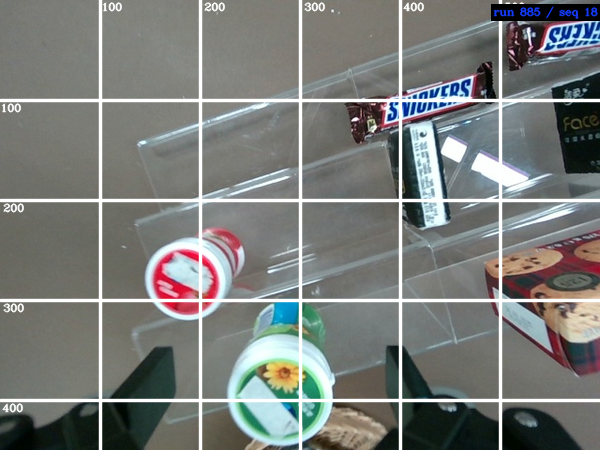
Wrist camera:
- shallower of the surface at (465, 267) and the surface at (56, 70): The surface at (465, 267)
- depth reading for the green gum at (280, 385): 181 mm
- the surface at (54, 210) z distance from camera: 410 mm
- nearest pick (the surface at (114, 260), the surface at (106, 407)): The surface at (106, 407)
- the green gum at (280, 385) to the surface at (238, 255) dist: 142 mm
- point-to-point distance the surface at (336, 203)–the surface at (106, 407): 248 mm
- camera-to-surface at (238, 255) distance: 305 mm
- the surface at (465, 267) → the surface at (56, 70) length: 455 mm
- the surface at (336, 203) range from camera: 321 mm
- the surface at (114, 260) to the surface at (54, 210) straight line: 88 mm
